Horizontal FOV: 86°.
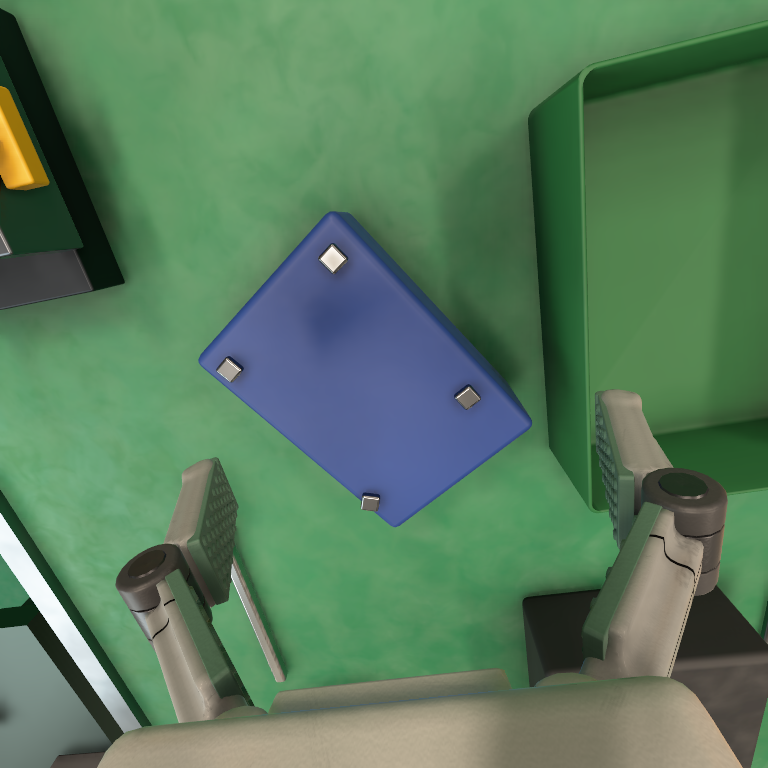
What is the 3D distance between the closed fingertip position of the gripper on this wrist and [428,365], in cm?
12.8

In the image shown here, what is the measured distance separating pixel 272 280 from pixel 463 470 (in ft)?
0.619

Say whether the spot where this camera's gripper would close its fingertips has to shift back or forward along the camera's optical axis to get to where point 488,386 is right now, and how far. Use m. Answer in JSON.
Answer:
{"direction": "forward", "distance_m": 0.124}

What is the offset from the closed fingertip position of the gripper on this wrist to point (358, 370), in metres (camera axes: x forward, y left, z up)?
(0.123, 0.025, 0.035)

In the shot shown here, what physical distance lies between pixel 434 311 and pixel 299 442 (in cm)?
13.5

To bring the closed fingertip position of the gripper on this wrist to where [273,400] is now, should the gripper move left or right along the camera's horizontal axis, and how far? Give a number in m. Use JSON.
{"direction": "left", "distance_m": 0.085}

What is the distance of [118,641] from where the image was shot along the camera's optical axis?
0.509 meters

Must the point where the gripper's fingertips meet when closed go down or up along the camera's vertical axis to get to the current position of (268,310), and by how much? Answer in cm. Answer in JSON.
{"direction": "up", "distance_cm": 7.3}

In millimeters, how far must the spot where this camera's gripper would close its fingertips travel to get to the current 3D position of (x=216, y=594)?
76

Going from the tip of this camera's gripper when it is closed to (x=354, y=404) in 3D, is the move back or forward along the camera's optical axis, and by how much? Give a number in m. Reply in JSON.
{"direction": "forward", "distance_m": 0.133}

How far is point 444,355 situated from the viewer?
0.896 ft

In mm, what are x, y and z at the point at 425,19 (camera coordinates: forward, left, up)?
(270, -27, 239)

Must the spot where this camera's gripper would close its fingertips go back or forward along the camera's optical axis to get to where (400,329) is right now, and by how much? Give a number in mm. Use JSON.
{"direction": "forward", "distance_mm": 111}

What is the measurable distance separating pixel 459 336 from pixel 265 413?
0.496 feet

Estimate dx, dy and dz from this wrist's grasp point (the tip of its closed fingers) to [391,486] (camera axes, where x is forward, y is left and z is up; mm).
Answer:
(158, 2, -52)

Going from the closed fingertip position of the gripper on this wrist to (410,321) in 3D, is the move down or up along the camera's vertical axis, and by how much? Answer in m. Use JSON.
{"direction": "up", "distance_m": 0.066}

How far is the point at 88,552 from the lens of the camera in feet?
1.495

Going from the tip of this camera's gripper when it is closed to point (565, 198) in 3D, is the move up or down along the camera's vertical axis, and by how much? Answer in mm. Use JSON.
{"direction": "up", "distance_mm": 137}

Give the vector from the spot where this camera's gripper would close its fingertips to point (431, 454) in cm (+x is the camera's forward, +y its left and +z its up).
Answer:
(14.6, -2.7, -2.6)

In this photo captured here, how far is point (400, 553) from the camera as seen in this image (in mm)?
442
